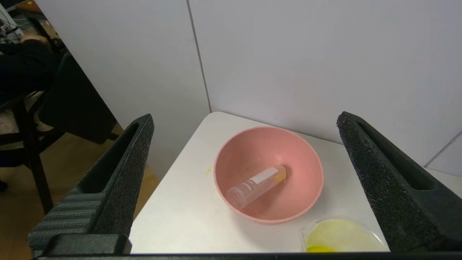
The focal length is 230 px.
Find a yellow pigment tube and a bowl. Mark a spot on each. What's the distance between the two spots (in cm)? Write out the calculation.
Yellow pigment tube: pixel (256, 186), depth ≈ 33.2 cm
Bowl: pixel (306, 202), depth ≈ 29.9 cm
Difference across the image ≈ 6.2 cm
Depth difference = 33.2 - 29.9 = 3.3 cm
Straight-line distance = √(difference across the image² + depth difference²) = √(6.2² + 3.3²) = 7.0 cm
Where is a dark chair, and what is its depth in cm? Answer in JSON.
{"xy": [54, 108], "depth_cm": 80.1}
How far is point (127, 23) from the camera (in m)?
0.42
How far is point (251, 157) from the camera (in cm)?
38.8
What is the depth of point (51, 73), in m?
0.77
